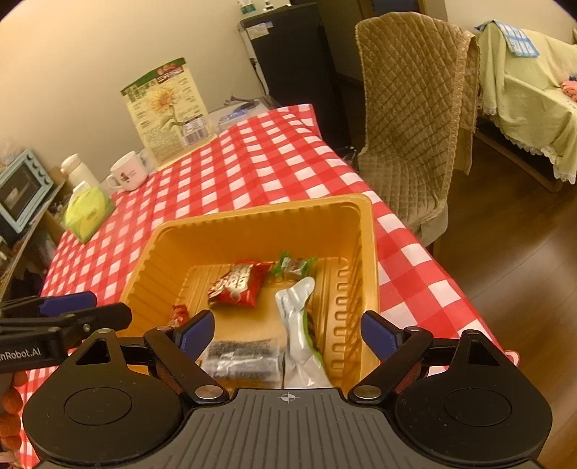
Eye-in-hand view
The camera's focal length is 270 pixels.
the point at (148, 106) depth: 0.567 meters
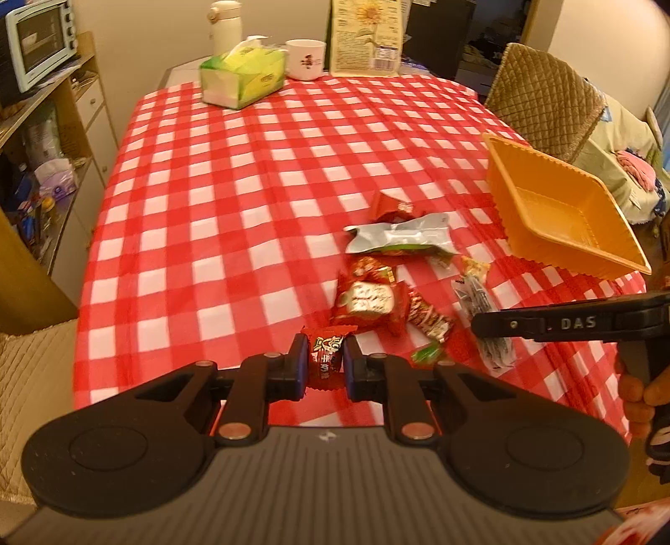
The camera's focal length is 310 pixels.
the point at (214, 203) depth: 0.329 meters
